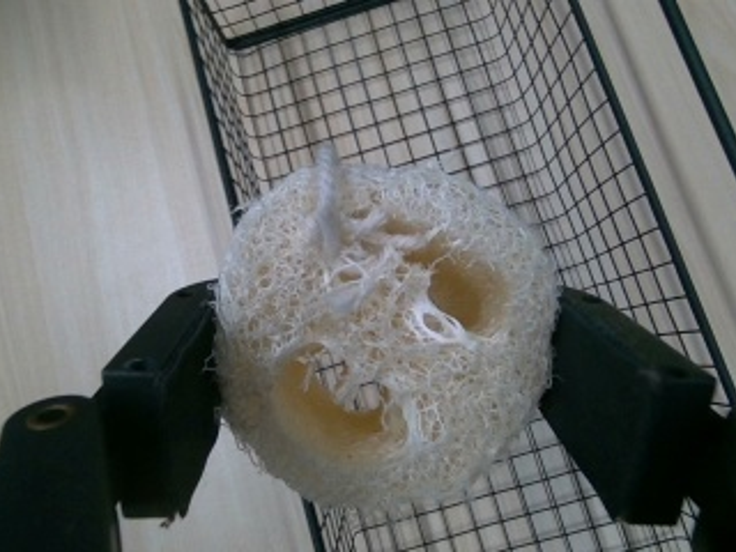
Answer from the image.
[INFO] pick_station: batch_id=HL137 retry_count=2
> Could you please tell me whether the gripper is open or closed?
The gripper is partly open, with its jaws held apart around a pale sponge.
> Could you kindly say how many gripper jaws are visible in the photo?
Two gripper jaws are visible.
> How far are the pale loofah sponge at column 385, row 339 and the spot at column 231, row 470 from each other? Reply in plain English.
About 8.3 inches apart.
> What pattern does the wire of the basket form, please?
A grid of small squares
> Is it the case that the spot at column 346, row 233 lies farther from the camera than the spot at column 587, row 169?
No.
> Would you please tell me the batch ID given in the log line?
The batch ID is HL137.
> How much is the distance from the spot at column 399, row 313 to the spot at column 497, row 33? Reply in plain English.
Approximately 10.1 inches.
